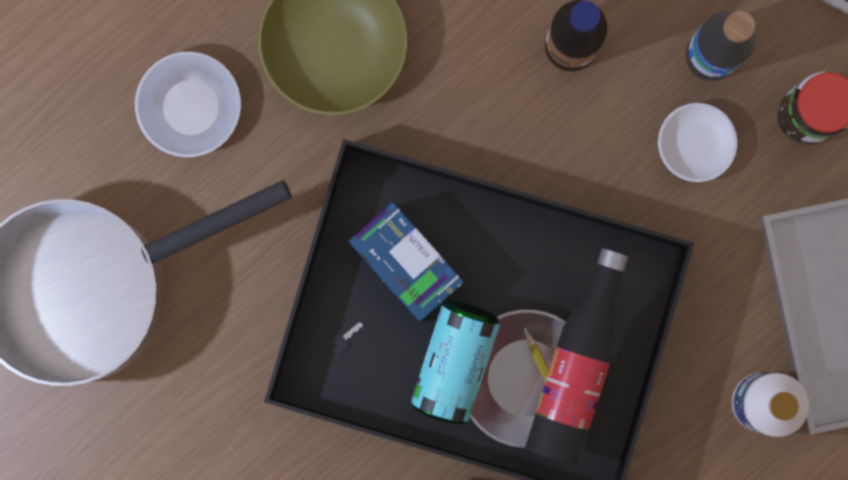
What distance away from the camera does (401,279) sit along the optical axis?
2.44m

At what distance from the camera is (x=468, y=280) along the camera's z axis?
2514 millimetres

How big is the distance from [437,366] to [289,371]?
0.19 m

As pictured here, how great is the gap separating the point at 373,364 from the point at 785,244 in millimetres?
481

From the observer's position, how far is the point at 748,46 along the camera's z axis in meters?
2.37

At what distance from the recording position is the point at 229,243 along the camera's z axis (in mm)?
2519

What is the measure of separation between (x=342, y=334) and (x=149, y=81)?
1.166ft

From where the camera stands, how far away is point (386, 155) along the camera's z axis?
244.8 cm

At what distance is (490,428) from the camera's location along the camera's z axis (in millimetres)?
2486

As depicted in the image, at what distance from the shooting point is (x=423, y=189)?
99.16 inches

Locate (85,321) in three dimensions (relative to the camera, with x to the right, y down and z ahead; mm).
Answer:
(-379, 91, 2511)

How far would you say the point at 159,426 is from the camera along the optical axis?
2510 millimetres

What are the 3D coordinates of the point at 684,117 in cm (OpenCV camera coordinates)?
(29.2, -13.7, 251.6)

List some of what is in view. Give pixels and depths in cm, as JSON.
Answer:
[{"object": "bowl", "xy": [187, 104], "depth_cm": 252.2}]

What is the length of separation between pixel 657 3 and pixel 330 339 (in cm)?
52.8
